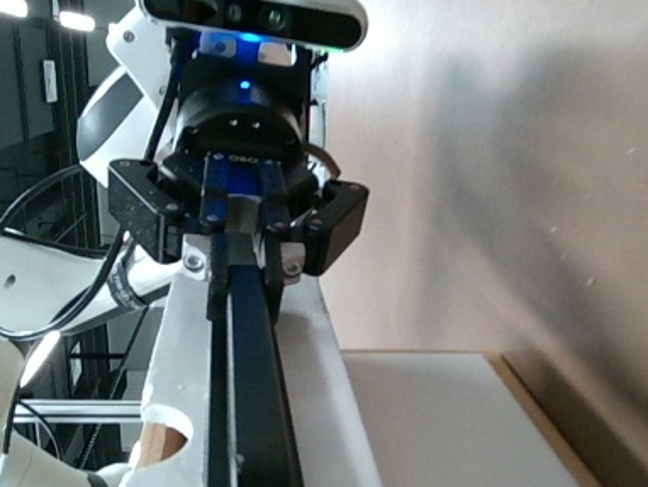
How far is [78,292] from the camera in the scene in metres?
0.54

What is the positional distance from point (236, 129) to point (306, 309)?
92 mm

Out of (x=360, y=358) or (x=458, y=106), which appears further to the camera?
(x=458, y=106)

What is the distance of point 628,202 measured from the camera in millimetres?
284

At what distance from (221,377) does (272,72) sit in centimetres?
17.8

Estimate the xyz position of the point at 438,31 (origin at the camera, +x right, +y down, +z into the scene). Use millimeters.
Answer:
(98, -182, 582)

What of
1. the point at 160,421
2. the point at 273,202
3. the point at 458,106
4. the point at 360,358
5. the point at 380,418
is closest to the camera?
the point at 160,421

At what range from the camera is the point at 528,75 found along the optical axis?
0.39 metres

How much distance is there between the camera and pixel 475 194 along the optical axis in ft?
1.56

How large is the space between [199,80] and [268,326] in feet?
0.54

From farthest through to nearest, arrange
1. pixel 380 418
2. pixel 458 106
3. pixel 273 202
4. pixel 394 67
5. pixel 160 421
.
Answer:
pixel 394 67 → pixel 458 106 → pixel 380 418 → pixel 273 202 → pixel 160 421

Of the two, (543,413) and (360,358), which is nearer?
(543,413)

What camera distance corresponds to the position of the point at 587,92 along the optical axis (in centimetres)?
32.2

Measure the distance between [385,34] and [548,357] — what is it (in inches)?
21.83

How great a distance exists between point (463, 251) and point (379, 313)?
316 millimetres

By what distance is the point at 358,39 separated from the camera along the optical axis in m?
0.32

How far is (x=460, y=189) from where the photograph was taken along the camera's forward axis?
1.674 feet

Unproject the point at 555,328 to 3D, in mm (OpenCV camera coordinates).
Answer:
(122, 45, 345)

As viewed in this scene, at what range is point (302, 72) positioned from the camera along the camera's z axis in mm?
334

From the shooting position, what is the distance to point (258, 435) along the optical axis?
0.15 meters

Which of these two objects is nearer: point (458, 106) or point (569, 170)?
point (569, 170)

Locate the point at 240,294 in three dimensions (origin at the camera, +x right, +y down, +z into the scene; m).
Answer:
(-0.028, 0.017, 0.217)

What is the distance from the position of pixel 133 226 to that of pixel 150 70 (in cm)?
11.4
